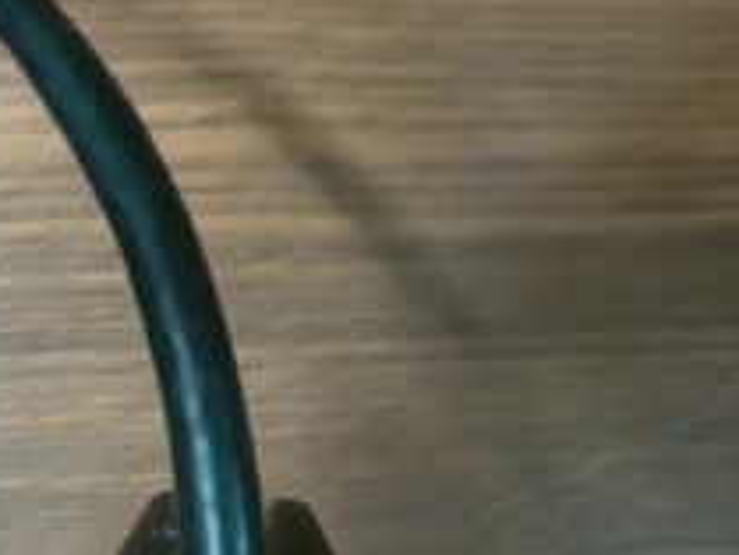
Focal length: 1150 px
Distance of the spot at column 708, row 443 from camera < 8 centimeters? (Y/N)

N.

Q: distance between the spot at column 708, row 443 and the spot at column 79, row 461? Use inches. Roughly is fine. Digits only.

4

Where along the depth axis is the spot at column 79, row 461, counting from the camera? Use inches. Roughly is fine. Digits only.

6

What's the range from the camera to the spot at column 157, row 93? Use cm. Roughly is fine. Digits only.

15

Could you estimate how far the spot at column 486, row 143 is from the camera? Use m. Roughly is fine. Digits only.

0.16

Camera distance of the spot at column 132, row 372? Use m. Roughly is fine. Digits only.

0.15

